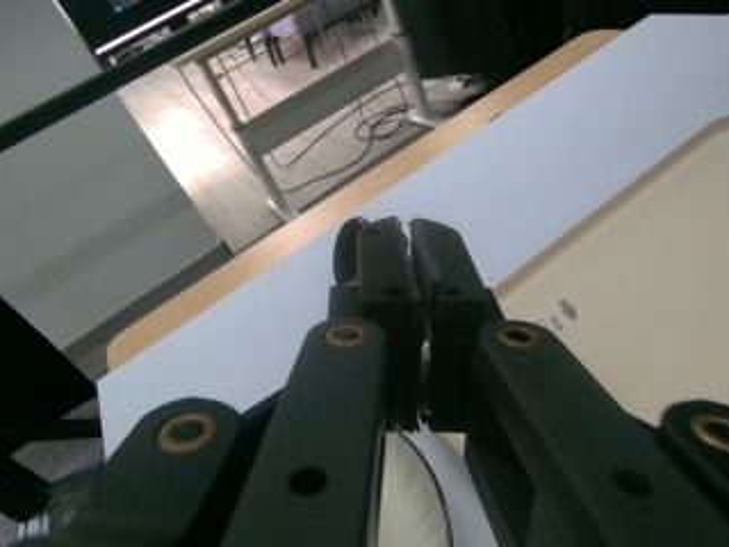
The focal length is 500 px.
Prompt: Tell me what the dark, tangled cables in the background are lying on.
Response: The dark cables are lying on the floor.

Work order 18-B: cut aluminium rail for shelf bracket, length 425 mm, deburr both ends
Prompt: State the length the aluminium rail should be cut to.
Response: 425 mm

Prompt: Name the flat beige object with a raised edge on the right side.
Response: A tray

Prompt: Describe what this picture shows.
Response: A black robot gripper with its fingers together is held above a white-covered table with a beige tray on the right, with a room and loose cables in the background.

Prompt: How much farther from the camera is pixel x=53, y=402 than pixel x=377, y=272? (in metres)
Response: 1.208 meters

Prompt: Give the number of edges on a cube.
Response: 12 edges

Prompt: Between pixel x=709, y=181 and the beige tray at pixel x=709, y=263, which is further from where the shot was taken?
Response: Pixel x=709, y=181

